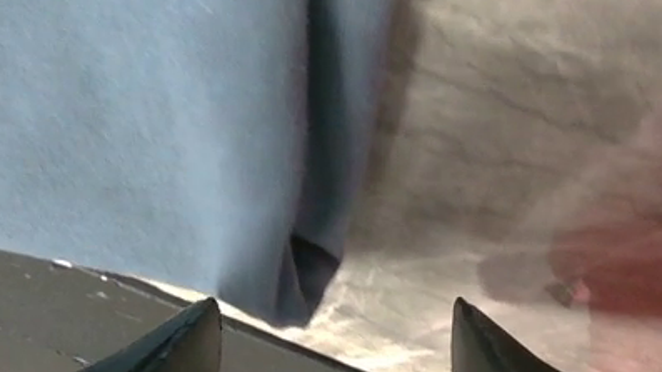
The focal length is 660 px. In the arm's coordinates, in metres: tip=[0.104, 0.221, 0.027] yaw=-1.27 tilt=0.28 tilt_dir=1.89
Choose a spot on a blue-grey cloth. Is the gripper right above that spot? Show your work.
Blue-grey cloth: pixel (97, 50)
Spot straight below the gripper: (354, 259)
Error right in the picture ≈ -0.043 m
Error up in the picture ≈ 0.060 m
Picture right, in the arm's axes = (cos(yaw), sin(yaw)) = (cos(-1.27), sin(-1.27)) = (0.296, -0.955)
Picture up, in the arm's axes = (-sin(yaw), cos(yaw)) = (0.955, 0.296)
Move = error right × picture right + error up × picture up = -0.043 × (0.296, -0.955) + 0.060 × (0.955, 0.296) = (0.045, 0.059) m
Goal = tip + move = (0.104, 0.221) + (0.045, 0.059) = (0.149, 0.280) m
Distance to move = √(0.045² + 0.059²) = 0.074 m
Lined up (within 0.02 m)? 0.074 ≥ 0.02, so no
